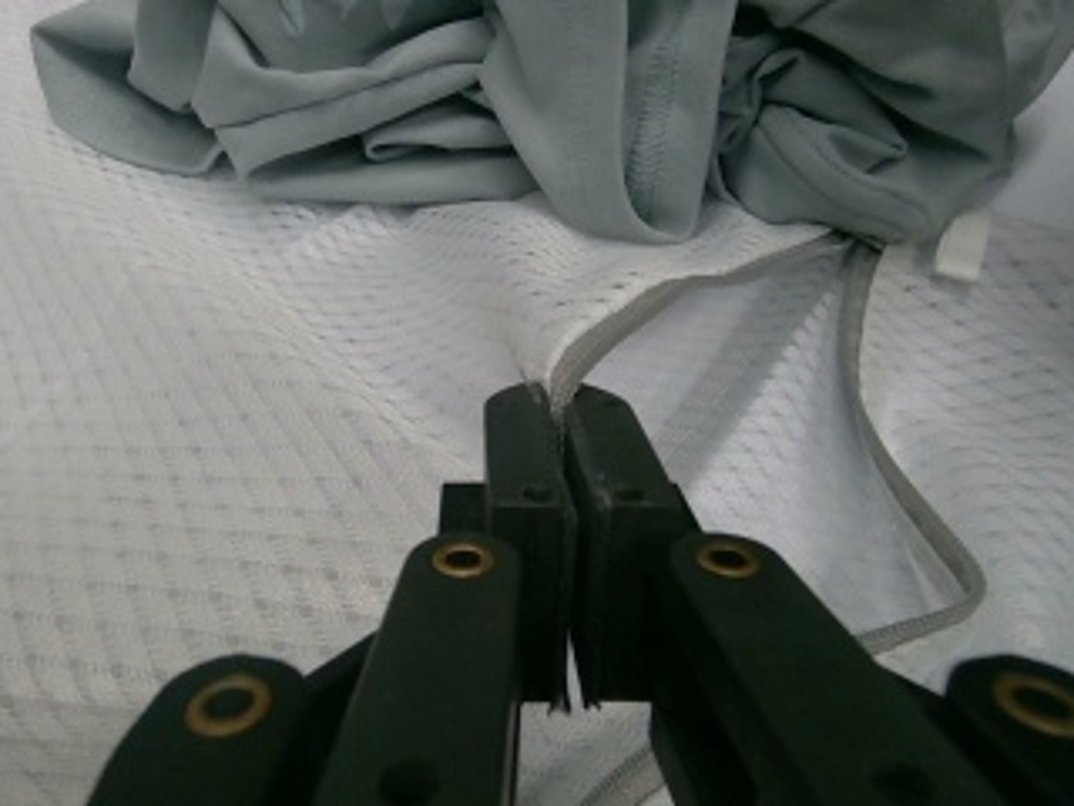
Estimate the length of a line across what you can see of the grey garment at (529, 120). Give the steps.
Actual size ≈ 26.9 cm
Opposite edges: (58, 120), (1008, 120)
Size in pixels = 1008 − 58 = 950 px
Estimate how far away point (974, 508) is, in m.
0.159
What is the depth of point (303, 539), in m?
0.154
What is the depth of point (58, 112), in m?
0.228
